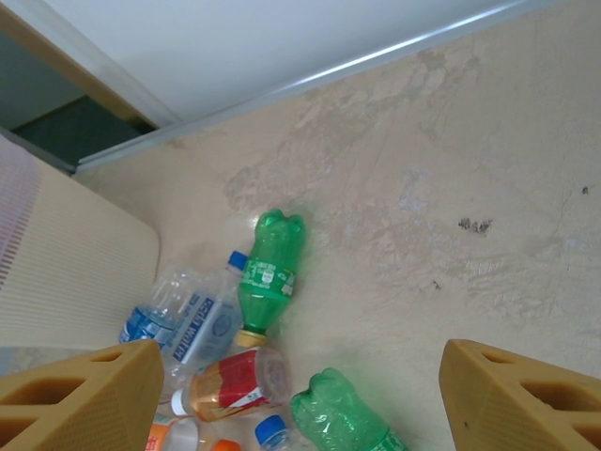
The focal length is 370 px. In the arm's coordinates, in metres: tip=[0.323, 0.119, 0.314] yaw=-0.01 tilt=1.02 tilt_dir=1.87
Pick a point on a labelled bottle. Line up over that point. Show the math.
Labelled bottle: at (247, 381)
Where the gripper would land: (452, 400)
Gap right in the picture ≈ -0.181 m
Gap up in the picture ≈ 0.018 m
Picture right, in the arm's axes = (cos(yaw), sin(yaw)) = (cos(-0.01), sin(-0.01)) = (1.000, -0.010)
Picture up, in the arm's axes = (-sin(yaw), cos(yaw)) = (0.010, 1.000)
Move = gap right × picture right + gap up × picture up = -0.181 × (1.000, -0.010) + 0.018 × (0.010, 1.000) = (-0.181, 0.020) m
New position = tip + move = (0.323, 0.119) + (-0.181, 0.020) = (0.142, 0.139) m
Distance to move = √((-0.181)² + 0.020²) = 0.182 m
Lined up already (within 0.02 m)? 0.182 ≥ 0.02, so no
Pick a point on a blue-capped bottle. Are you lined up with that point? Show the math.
Blue-capped bottle: at (201, 342)
Where the gripper would land: (452, 400)
Gap right in the picture ≈ -0.253 m
Gap up in the picture ≈ 0.060 m
Picture right, in the arm's axes = (cos(yaw), sin(yaw)) = (cos(-0.01), sin(-0.01)) = (1.000, -0.010)
Picture up, in the arm's axes = (-sin(yaw), cos(yaw)) = (0.010, 1.000)
Move = gap right × picture right + gap up × picture up = -0.253 × (1.000, -0.010) + 0.060 × (0.010, 1.000) = (-0.252, 0.063) m
New position = tip + move = (0.323, 0.119) + (-0.252, 0.063) = (0.071, 0.182) m
Distance to move = √((-0.252)² + 0.063²) = 0.260 m
Lined up (within 0.02 m)? 0.260 ≥ 0.02, so no
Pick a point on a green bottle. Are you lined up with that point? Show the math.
Green bottle: at (269, 272)
Where the gripper would land: (452, 400)
Gap right in the picture ≈ -0.161 m
Gap up in the picture ≈ 0.128 m
Picture right, in the arm's axes = (cos(yaw), sin(yaw)) = (cos(-0.01), sin(-0.01)) = (1.000, -0.010)
Picture up, in the arm's axes = (-sin(yaw), cos(yaw)) = (0.010, 1.000)
Move = gap right × picture right + gap up × picture up = -0.161 × (1.000, -0.010) + 0.128 × (0.010, 1.000) = (-0.160, 0.130) m
New position = tip + move = (0.323, 0.119) + (-0.160, 0.130) = (0.163, 0.249) m
Distance to move = √((-0.160)² + 0.130²) = 0.206 m
Lined up (within 0.02 m)? 0.206 ≥ 0.02, so no
